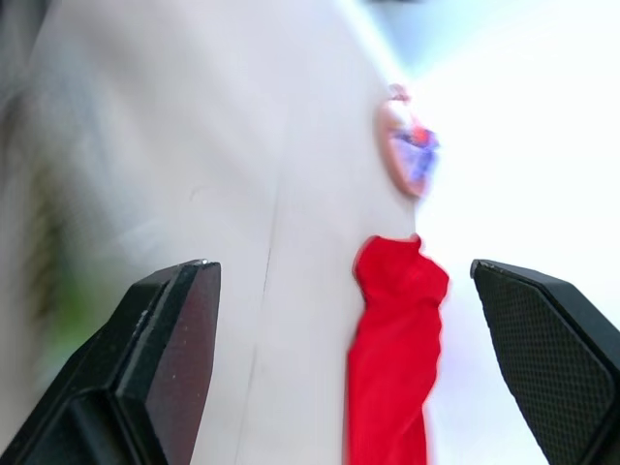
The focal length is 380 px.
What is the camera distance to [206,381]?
8.6 centimetres

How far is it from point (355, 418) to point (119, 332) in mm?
355

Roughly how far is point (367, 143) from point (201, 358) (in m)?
0.569

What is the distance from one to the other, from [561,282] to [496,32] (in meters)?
0.888

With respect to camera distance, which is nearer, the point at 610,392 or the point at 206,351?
the point at 610,392

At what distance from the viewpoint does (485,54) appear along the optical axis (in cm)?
77.1

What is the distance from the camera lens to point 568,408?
0.067 m

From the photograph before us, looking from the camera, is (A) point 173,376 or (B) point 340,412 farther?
(B) point 340,412

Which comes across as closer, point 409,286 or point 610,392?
point 610,392

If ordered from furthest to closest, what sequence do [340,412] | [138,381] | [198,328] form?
[340,412], [198,328], [138,381]

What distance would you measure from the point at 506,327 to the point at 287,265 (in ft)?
0.913

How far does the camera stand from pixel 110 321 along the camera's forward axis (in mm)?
66

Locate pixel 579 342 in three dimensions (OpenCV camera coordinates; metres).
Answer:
(0.047, 0.019, 0.065)

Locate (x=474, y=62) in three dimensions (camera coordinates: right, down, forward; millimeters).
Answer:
(346, -347, 774)

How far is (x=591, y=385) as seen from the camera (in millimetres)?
62

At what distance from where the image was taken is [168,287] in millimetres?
73

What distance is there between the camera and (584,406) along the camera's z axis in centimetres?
6.3

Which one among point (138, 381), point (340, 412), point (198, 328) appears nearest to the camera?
point (138, 381)

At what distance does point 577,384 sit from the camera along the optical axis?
0.065 m

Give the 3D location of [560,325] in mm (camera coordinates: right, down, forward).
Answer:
(47, 17, 69)

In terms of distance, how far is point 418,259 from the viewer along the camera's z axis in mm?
509

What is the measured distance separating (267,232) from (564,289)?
288 millimetres

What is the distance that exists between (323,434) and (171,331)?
0.317 meters
